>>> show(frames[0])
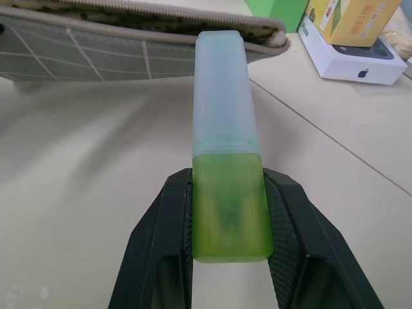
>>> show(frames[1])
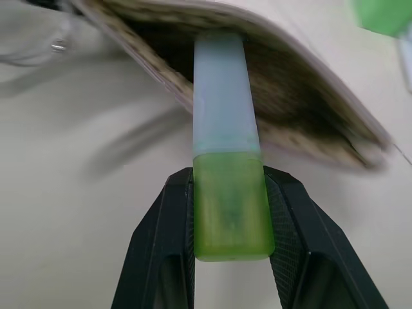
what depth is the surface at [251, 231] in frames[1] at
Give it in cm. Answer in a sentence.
The depth is 7.6cm.

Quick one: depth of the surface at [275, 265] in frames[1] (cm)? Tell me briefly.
Approximately 7.7cm.

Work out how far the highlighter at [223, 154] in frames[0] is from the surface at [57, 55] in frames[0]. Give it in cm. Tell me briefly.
About 14.4cm.

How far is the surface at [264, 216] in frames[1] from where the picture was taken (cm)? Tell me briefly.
7.9cm, roughly.

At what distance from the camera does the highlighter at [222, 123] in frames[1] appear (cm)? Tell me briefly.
9.7cm, roughly.

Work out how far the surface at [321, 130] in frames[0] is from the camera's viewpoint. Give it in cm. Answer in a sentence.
The surface at [321, 130] in frames[0] sits about 25.6cm away.

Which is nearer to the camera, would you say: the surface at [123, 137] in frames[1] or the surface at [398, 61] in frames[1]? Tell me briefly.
The surface at [123, 137] in frames[1], it seems.

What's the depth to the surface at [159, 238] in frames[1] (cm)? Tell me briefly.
Close to 6.2cm.

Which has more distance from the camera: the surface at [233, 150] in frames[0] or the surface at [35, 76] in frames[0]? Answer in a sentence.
My answer is the surface at [35, 76] in frames[0].

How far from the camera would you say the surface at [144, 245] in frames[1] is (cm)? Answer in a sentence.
That's 6.1cm.

